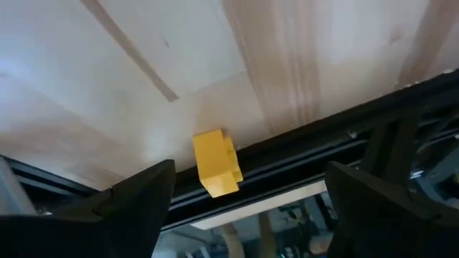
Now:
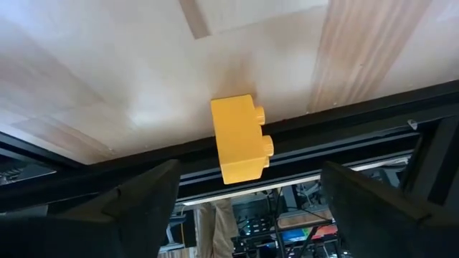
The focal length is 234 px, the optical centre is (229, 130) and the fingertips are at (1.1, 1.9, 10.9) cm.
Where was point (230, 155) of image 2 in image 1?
[206, 172]
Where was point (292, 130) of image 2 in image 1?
[263, 150]
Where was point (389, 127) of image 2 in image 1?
[335, 139]
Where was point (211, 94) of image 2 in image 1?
[192, 133]
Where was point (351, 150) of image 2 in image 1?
[318, 160]
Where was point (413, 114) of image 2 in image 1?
[350, 127]
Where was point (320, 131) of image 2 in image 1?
[283, 148]
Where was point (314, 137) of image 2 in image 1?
[279, 153]
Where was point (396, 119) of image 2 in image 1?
[339, 132]
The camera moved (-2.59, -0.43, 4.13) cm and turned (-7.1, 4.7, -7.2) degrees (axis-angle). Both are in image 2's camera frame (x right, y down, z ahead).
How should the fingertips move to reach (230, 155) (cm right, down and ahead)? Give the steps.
Same point in image 1: (206, 172)
Lens distortion: small
With the camera's turn undone = (206, 172) rotated by (7.1, -4.7, 7.2) degrees = (184, 139)
Parallax in x = 184 - 230 = -46 px
Pixels from centre = 184 - 229 = -45 px
Depth = (focal length · move right - pixels from centre · move ahead) / parallax = (234 · (-2.59) - (-45) · 4.13) / (-46) = (-606.06 - (-185.85)) / (-46) = -420.21 / (-46) = 9.1 cm
Right of the camera = (x - centre x) · depth / focal length = (230 - 229) · 9.1 / 234 = 0.0 cm
Down from the camera = (y - centre y) · depth / focal length = (155 - 130) · 9.1 / 234 = 1.0 cm
From the fingertips = (right, down, depth) - fingertips = (0.0, 1.0, 9.1) - (1.1, 1.9, 10.9) = (-1.1, -0.9, -1.8) cm
Between the fingers? maybe
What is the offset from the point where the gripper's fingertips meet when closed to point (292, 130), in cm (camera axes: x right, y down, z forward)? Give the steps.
Same point in image 1: (263, 150)
Lens distortion: small
With the camera's turn undone = (263, 150) rotated by (7.1, -4.7, 7.2) degrees = (243, 124)
Parallax in x = 243 - 292 = -49 px
Pixels from centre = 243 - 229 = 14 px
Depth = (focal length · move right - pixels from centre · move ahead) / parallax = (234 · (-2.59) - 14 · 4.13) / (-49) = (-606.06 - 57.82) / (-49) = -663.88 / (-49) = 13.5 cm
Right of the camera = (x - centre x) · depth / focal length = (292 - 229) · 13.5 / 234 = 3.6 cm
Down from the camera = (y - centre y) · depth / focal length = (130 - 130) · 13.5 / 234 = 0.0 cm
From the fingertips = (right, down, depth) - fingertips = (3.6, 0.0, 13.5) - (1.1, 1.9, 10.9) = (2.5, -1.9, 2.6) cm
Between the fingers? no
